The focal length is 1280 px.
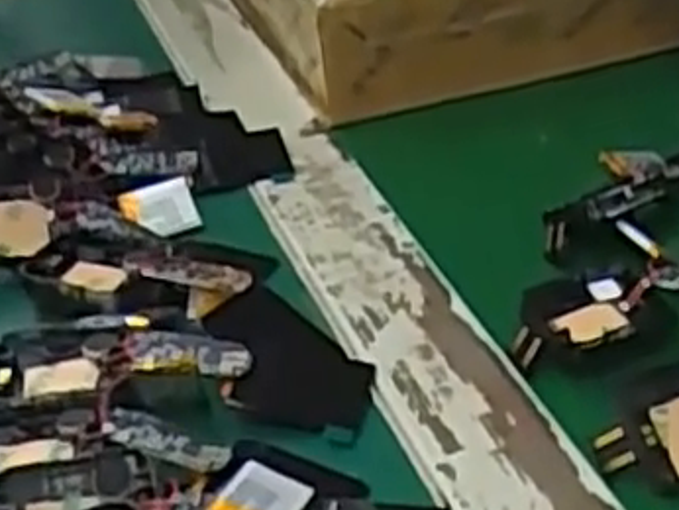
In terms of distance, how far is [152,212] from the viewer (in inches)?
17.65

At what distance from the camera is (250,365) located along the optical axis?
368mm

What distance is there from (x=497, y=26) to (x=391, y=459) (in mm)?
235

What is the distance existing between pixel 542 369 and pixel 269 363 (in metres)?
0.081

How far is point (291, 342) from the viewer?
1.261 feet

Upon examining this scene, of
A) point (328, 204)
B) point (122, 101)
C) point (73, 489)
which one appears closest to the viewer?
point (73, 489)

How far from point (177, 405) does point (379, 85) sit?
194mm

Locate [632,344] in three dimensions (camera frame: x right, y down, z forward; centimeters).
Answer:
(8.8, 2.7, 38.0)

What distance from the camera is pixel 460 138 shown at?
1.787ft

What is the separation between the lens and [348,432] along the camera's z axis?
0.356 metres

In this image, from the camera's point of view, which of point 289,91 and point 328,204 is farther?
point 289,91

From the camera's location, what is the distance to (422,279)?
0.416m

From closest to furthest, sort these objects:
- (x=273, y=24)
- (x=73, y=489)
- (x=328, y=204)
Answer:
(x=73, y=489)
(x=328, y=204)
(x=273, y=24)

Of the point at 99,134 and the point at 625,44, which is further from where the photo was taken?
the point at 625,44

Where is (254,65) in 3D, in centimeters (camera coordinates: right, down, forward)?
(-3.7, -8.2, 55.6)

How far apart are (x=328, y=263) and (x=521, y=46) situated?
0.159m

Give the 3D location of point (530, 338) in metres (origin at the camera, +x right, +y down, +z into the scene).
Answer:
(0.057, 0.025, 0.383)

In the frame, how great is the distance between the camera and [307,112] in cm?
52.2

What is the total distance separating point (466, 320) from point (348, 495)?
8.2cm

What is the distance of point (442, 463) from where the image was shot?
344 millimetres

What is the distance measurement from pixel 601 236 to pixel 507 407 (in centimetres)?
8.9

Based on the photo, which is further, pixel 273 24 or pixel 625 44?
pixel 273 24

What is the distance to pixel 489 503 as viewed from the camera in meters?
0.329
